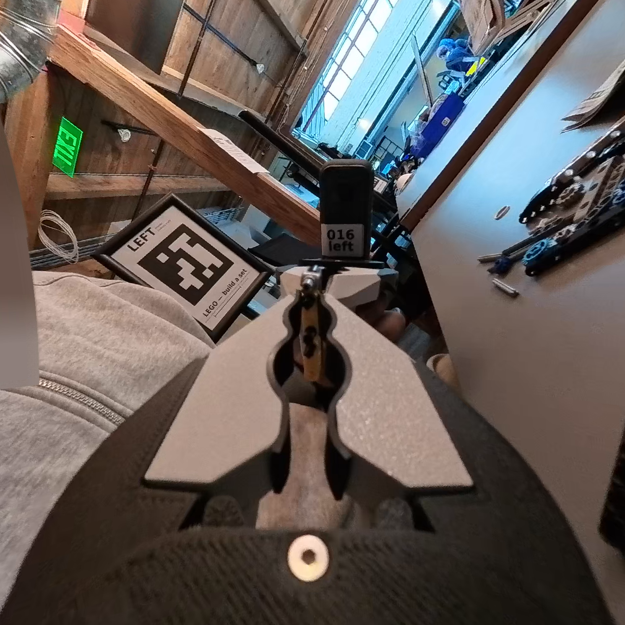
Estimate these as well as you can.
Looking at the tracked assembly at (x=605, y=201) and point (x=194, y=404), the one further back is the tracked assembly at (x=605, y=201).
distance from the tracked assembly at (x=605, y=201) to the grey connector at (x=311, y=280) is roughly 18 centimeters
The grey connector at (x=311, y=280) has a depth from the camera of 15 centimeters.
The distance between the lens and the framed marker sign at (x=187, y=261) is 78 centimeters.
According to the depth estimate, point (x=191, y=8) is 329 centimeters from the camera.
